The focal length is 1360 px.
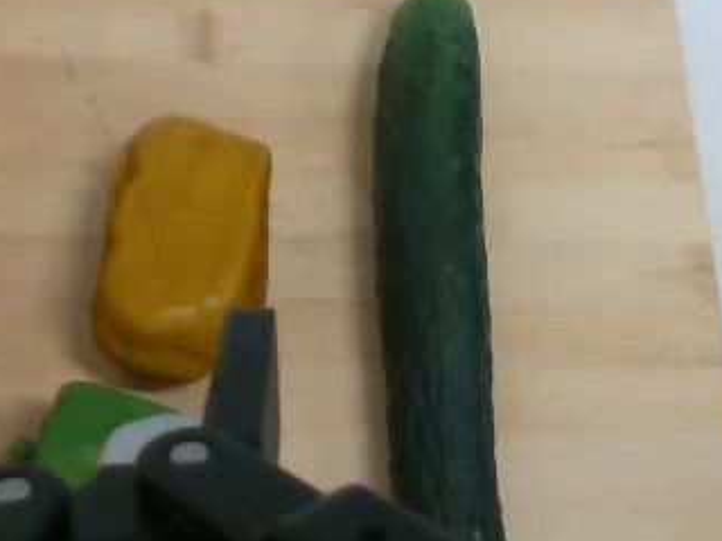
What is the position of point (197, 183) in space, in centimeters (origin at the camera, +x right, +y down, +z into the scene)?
(-5.3, -2.8, 44.2)

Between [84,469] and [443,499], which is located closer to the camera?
[84,469]

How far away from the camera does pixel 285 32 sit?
0.520 metres

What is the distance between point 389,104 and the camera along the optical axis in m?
0.482

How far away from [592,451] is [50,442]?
18.3 centimetres

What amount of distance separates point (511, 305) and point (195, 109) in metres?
0.137

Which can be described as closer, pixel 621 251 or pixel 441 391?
pixel 441 391

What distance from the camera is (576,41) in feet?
1.748

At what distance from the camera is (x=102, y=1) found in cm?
51.8

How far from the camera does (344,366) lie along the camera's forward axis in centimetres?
46.9

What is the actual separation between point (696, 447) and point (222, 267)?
17.5 cm

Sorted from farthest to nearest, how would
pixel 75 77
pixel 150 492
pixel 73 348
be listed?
1. pixel 75 77
2. pixel 73 348
3. pixel 150 492

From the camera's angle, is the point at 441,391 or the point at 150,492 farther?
the point at 441,391

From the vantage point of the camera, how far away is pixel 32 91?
499 mm

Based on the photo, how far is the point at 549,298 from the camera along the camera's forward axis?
0.487 meters

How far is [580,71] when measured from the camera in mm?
527

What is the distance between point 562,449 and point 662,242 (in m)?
0.089

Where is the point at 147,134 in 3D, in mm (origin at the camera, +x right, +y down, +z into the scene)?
(-71, -45, 449)

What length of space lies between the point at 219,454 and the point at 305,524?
0.072ft

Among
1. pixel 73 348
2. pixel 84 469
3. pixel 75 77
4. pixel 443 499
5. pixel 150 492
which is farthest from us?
pixel 75 77

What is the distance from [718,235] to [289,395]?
0.584ft

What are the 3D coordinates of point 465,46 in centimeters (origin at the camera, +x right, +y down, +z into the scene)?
(3.8, -8.1, 48.6)

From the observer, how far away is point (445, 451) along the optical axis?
16.87 inches
